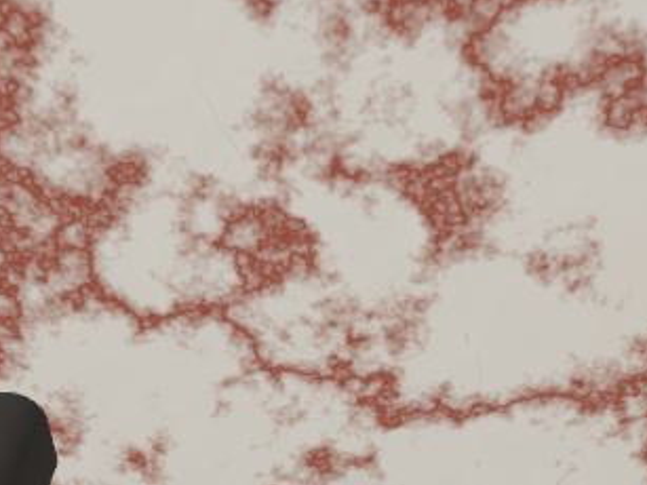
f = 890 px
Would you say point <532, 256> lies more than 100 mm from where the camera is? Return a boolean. True
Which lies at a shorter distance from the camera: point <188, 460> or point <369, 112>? Pretty sure it's point <369, 112>.
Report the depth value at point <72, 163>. It's roughly 218 mm from the lens.
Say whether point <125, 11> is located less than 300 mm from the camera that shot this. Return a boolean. True
